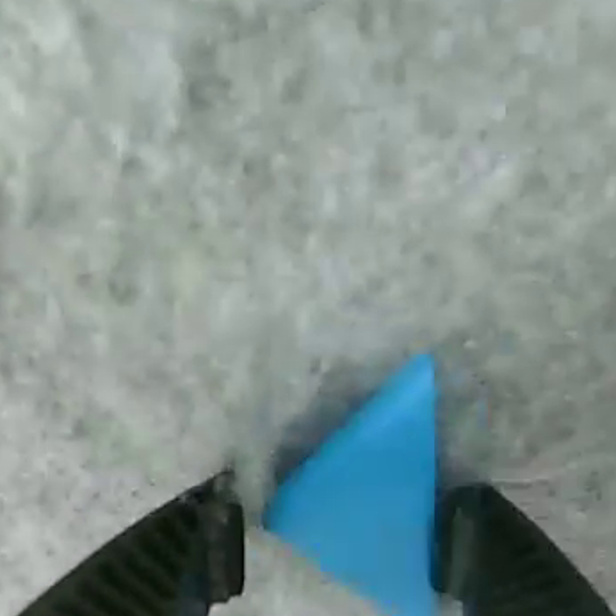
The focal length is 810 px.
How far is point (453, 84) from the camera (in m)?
0.10
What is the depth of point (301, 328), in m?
0.11
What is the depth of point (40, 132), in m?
0.10
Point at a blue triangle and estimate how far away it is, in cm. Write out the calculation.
Pixel: (369, 488)
Opposite edges: (273, 498), (435, 498)
Size in the image = 435 − 273 = 162 px
True size ≈ 2.3 cm
Depth = focal length × true size / size in the image = 810 × 2.3 / 162 = 11.5 cm
